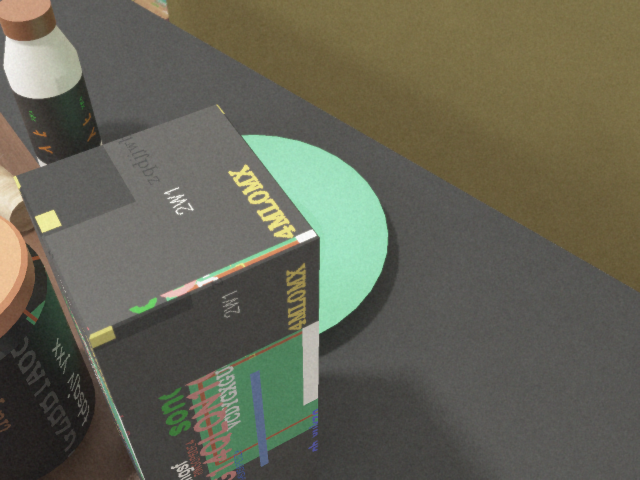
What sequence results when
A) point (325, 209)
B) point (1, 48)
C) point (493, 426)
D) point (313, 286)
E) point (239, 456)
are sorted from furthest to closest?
point (1, 48) → point (325, 209) → point (493, 426) → point (239, 456) → point (313, 286)

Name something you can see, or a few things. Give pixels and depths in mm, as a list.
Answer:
- box (189, 298): 229 mm

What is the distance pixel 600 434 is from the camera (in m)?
0.406

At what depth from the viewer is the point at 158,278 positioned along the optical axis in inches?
9.09

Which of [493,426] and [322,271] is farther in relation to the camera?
[322,271]

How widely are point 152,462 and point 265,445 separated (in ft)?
0.184

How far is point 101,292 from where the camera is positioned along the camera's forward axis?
227 millimetres

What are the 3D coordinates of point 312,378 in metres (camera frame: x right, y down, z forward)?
(-0.003, 0.055, 0.306)

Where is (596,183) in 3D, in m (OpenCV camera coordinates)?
(0.245, -0.050, 0.687)

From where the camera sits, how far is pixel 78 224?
0.244m

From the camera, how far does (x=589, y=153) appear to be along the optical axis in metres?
0.673

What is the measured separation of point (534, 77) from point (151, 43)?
1.058 feet

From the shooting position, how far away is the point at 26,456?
1.191ft

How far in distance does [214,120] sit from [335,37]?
1.830ft

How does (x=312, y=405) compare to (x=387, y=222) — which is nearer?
(x=312, y=405)

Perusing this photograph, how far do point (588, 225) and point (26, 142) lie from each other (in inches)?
19.39

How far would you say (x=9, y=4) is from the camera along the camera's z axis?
44.4 cm

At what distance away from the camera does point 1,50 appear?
616mm
